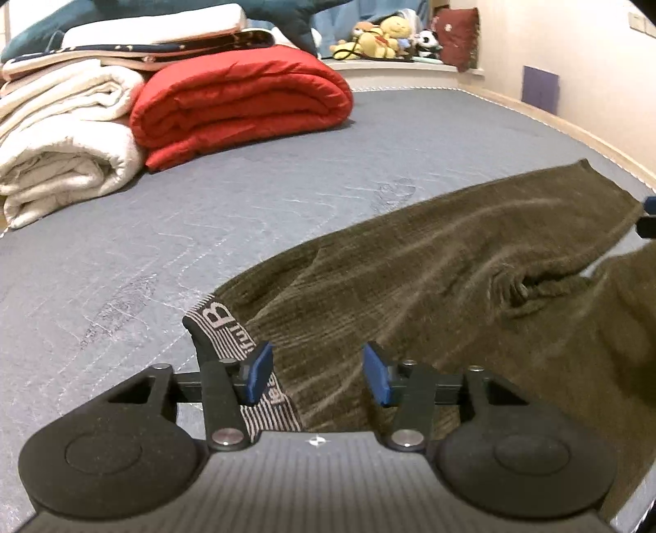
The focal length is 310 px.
**Check: the grey mattress at (204, 229) nearer than 100 cm to camera? (Y/N)**
Y

**What's the distance to the surface at (478, 205) from the camera position? Roughly is fine. Tell me briefly.**
Depth: 40 cm.

**Please report the distance between the lens and the surface at (306, 397). Roughly is fine. Tell me briefly.**
Approximately 21 cm.

**How far away from the viewer does the grey striped waistband at (230, 332) sit? Roughly is fine. Tell me briefly.**
I'd estimate 25 cm.

**Estimate the depth separation of the surface at (249, 97) relative to the surface at (409, 398). Roughly is fine. Tell me briefly.**
My estimate is 56 cm.

**I want to know how far the grey striped waistband at (230, 332) is from the grey mattress at (204, 229). Roughly is fine. Tell me briefly.**
Close to 24 cm.

**need distance the surface at (306, 397) to the surface at (478, 205)
Roughly is fine. Tell me briefly.**
Around 36 cm, point to point.

